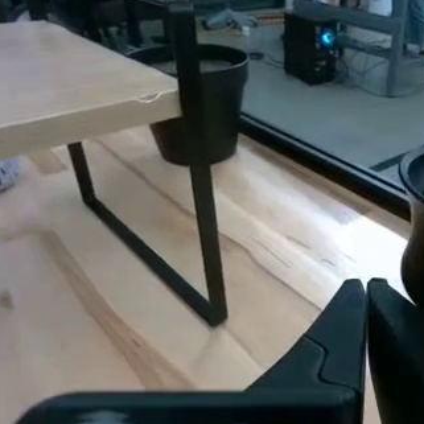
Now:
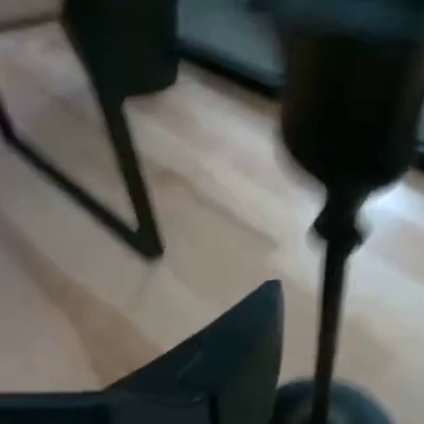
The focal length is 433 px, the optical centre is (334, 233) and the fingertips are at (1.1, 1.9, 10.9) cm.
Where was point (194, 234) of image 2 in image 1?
[253, 300]
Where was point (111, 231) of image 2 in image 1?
[178, 294]
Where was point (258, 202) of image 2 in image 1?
[308, 273]
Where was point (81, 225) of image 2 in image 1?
[151, 287]
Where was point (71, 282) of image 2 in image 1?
[142, 341]
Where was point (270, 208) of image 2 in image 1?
[319, 279]
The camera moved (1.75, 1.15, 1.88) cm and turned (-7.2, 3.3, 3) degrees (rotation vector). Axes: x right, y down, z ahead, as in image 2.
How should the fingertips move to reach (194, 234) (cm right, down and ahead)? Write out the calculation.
In image 1: (253, 300)
Lens distortion: small
Without the rotation = (253, 300) rotated by (7.2, -3.3, -3) degrees = (230, 250)
Parallax in x = 230 - 194 = 36 px
Pixels from centre = 230 - 334 = -104 px
Depth = (focal length * move right - pixels from centre * move ahead) / parallax = (433 * 1.75 - (-104) * 1.88) / 36 = (757.75 - (-195.52)) / 36 = 953.27 / 36 = 26.5 cm
Right of the camera = (x - centre x) * depth / focal length = (194 - 334) * 26.5 / 433 = -8.6 cm
Down from the camera = (y - centre y) * depth / focal length = (234 - 233) * 26.5 / 433 = 0.1 cm
Offset = (right, down, depth) - fingertips = (-8.6, 0.1, 26.5) - (1.1, 1.9, 10.9) = (-9.7, -1.8, 15.6) cm
If I closed now, would that point be between the fingertips? no
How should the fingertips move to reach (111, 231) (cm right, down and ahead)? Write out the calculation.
In image 1: (178, 294)
Lens distortion: small
Without the rotation = (178, 294) rotated by (7.2, -3.3, -3) degrees = (153, 249)
Parallax in x = 153 - 111 = 42 px
Pixels from centre = 153 - 334 = -181 px
Depth = (focal length * move right - pixels from centre * move ahead) / parallax = (433 * 1.75 - (-181) * 1.88) / 42 = (757.75 - (-340.28)) / 42 = 1098.03 / 42 = 26.1 cm
Right of the camera = (x - centre x) * depth / focal length = (111 - 334) * 26.1 / 433 = -13.4 cm
Down from the camera = (y - centre y) * depth / focal length = (231 - 233) * 26.1 / 433 = -0.1 cm
Offset = (right, down, depth) - fingertips = (-13.4, -0.1, 26.1) - (1.1, 1.9, 10.9) = (-14.5, -2.0, 15.2) cm
If I closed now, would that point be between the fingertips? no
